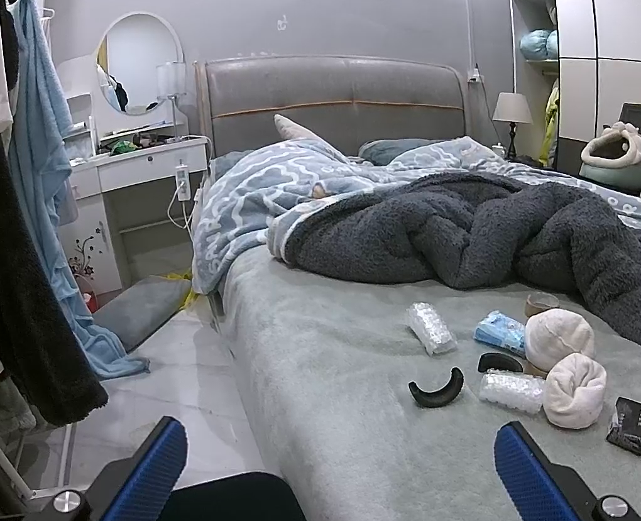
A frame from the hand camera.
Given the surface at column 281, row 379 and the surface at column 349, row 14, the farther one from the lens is the surface at column 349, row 14.
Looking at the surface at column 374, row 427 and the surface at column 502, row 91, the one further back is the surface at column 502, row 91.
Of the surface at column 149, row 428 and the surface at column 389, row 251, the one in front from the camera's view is the surface at column 389, row 251.
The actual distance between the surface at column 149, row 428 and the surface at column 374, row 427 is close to 32.3 inches.
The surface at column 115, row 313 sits 52.6 inches from the camera.
